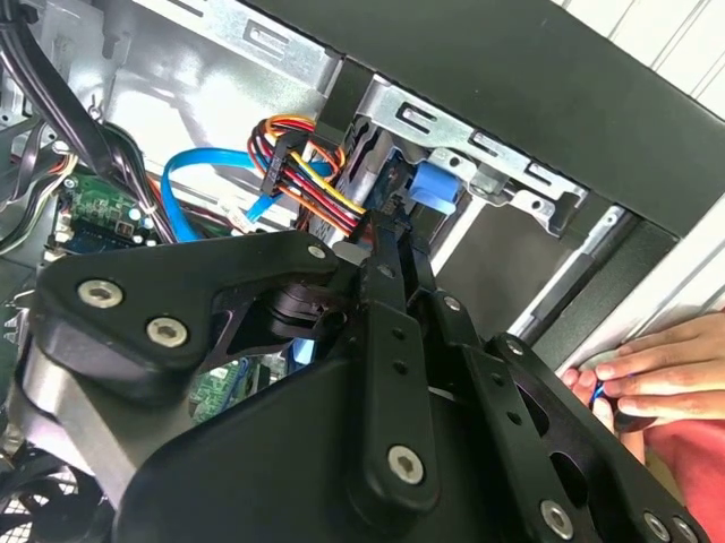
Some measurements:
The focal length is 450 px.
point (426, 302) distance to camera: 131 millimeters
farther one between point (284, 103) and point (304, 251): point (284, 103)
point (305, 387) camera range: 78 millimeters
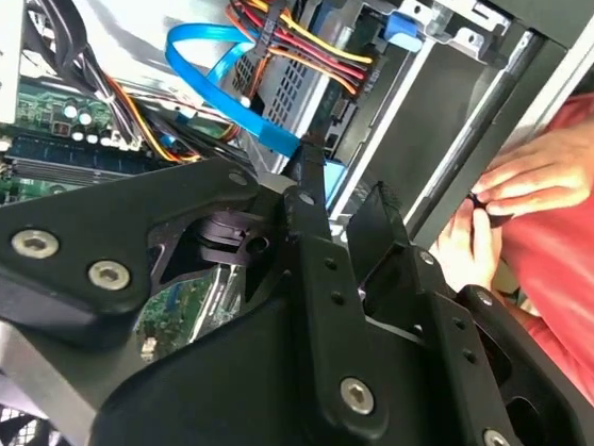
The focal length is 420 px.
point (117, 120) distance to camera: 252 millimeters
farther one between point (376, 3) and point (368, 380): point (376, 3)
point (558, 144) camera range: 456 millimeters
